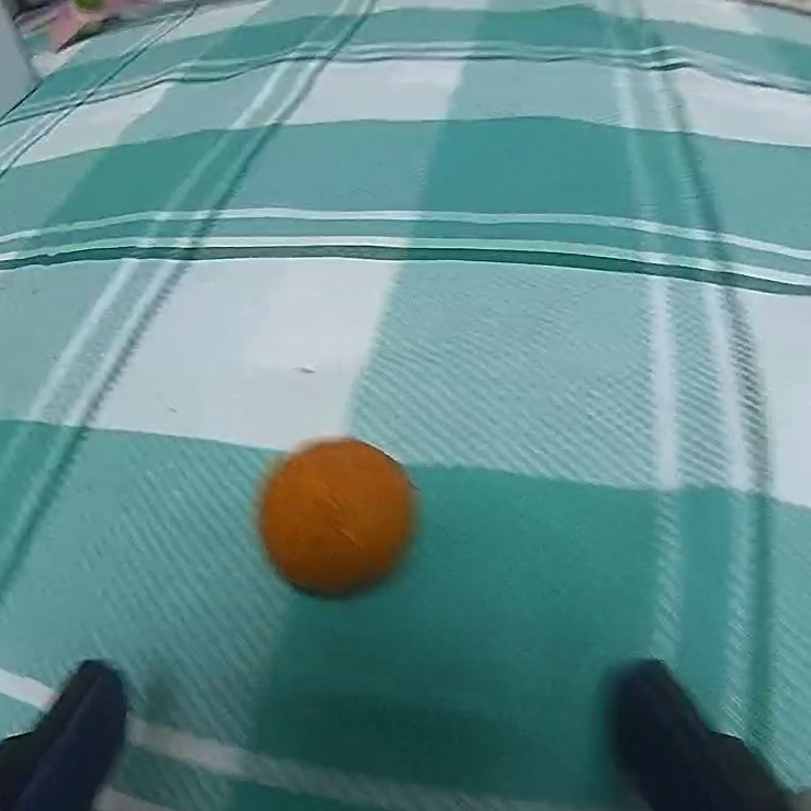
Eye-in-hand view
(1) Width of the orange please. Round it.
Solution: I'd estimate 3 cm.
